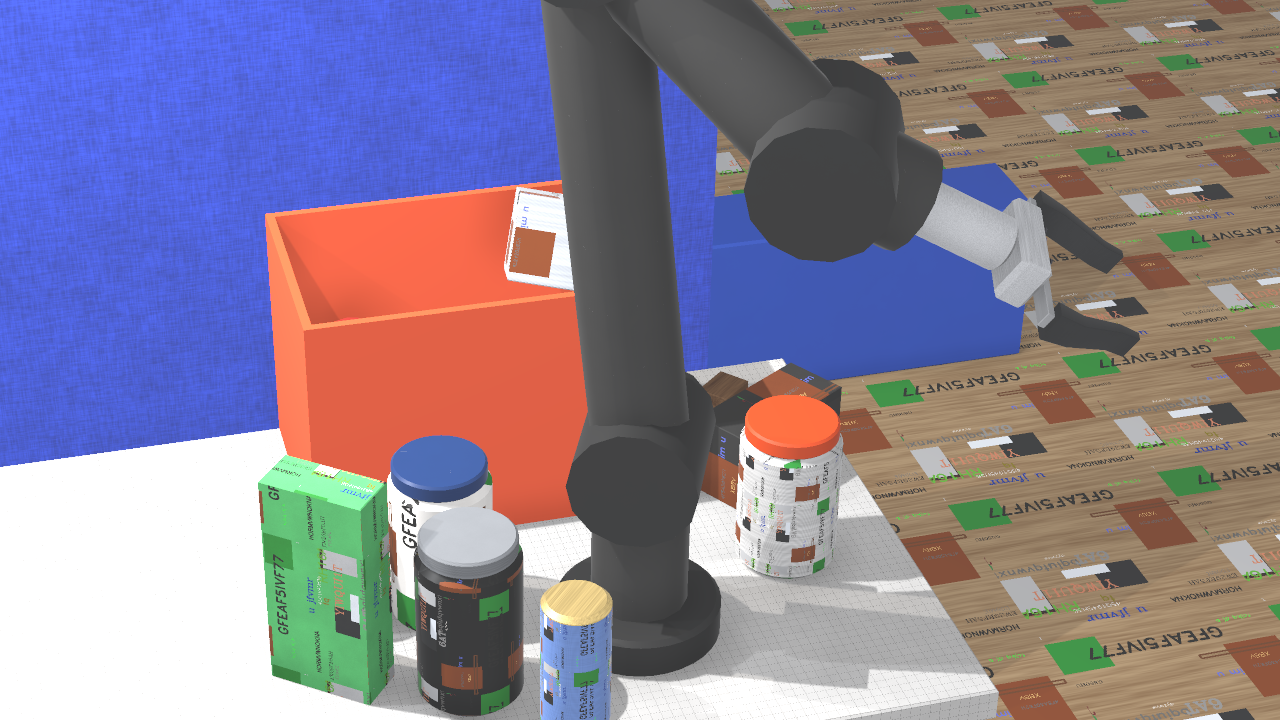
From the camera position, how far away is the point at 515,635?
1.854 m

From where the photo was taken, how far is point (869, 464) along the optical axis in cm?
372.6

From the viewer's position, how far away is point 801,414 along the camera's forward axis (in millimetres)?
2000

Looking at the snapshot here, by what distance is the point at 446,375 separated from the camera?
6.539 ft

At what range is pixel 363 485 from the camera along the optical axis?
181.3 centimetres

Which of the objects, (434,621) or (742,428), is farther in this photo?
(742,428)

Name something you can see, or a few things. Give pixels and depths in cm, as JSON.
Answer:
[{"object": "box", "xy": [538, 240], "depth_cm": 202.2}]

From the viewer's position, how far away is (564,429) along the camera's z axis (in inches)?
80.87

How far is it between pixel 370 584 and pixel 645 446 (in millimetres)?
232

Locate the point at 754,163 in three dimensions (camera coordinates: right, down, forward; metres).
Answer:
(0.076, -0.130, 1.616)

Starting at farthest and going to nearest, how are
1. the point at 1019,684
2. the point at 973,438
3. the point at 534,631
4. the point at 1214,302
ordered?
the point at 1214,302 → the point at 973,438 → the point at 1019,684 → the point at 534,631

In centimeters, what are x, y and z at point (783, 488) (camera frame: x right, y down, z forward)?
(11.6, 10.4, 198.0)

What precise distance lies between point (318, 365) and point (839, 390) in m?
0.477

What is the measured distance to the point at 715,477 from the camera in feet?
6.955

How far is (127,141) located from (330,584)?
645 mm

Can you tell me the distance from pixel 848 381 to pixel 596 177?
224.1cm

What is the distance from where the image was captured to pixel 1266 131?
186.40 inches

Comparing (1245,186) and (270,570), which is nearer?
(270,570)
